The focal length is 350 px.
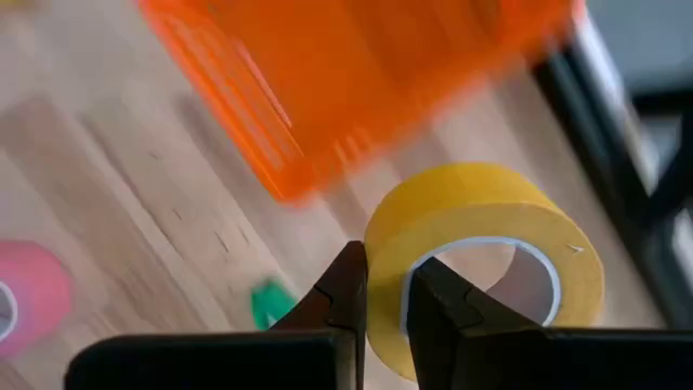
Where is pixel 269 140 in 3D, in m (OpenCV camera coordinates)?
(-0.040, -0.026, 0.164)

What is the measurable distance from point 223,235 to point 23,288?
0.104 metres

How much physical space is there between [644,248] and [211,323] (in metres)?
0.258

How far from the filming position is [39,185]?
196 mm

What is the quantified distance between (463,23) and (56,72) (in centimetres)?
22.3

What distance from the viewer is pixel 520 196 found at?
0.274 feet

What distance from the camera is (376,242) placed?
89mm

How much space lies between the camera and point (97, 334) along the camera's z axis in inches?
8.28

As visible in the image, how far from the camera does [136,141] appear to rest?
0.195 metres

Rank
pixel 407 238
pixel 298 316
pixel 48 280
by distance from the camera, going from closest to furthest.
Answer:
1. pixel 298 316
2. pixel 407 238
3. pixel 48 280

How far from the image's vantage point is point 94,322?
20.9 cm

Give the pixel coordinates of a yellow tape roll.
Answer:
(483, 244)

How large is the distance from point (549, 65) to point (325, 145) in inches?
5.10

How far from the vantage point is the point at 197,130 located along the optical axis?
7.73 inches

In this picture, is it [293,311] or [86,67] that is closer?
[293,311]

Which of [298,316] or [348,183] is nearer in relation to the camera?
[298,316]

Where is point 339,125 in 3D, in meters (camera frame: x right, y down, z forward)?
(-0.008, -0.039, 0.196)

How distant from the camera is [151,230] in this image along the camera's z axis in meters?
0.203
